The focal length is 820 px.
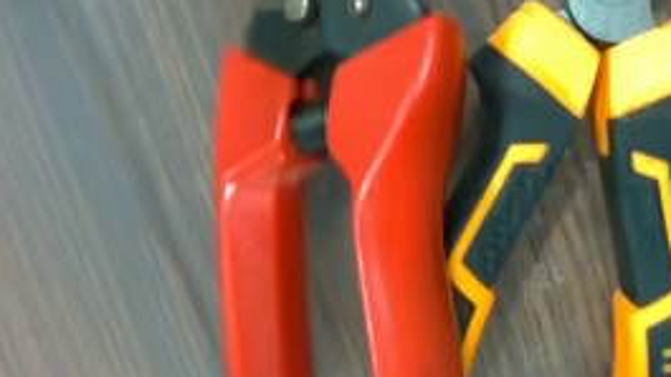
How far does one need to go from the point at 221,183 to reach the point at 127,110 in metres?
0.041

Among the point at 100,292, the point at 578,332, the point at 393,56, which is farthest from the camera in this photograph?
the point at 100,292

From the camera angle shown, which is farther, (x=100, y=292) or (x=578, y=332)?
(x=100, y=292)

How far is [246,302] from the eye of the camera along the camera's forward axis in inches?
5.58

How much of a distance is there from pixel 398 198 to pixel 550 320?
0.180ft

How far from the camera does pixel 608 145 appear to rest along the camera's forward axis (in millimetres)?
133

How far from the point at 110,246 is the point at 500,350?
0.085 metres

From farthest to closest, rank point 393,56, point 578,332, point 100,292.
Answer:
point 100,292, point 578,332, point 393,56

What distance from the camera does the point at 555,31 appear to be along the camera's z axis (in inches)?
5.18

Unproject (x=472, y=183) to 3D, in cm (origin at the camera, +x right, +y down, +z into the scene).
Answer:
(2.3, -0.1, 13.8)

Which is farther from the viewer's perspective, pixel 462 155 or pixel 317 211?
pixel 317 211

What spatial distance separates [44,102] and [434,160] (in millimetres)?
93

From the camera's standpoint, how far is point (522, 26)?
0.133 meters

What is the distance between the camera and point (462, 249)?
0.455ft

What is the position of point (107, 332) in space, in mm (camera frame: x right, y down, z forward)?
(-48, 31, 188)

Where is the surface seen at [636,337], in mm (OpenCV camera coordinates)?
(52, 26, 137)

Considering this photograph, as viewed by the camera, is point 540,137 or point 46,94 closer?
point 540,137

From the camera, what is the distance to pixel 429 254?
128 mm

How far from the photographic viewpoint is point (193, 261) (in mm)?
179

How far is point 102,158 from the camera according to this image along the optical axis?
0.589 ft

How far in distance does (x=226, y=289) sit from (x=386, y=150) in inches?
1.52

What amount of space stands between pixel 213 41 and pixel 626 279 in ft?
0.301

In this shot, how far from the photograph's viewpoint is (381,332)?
0.414 feet
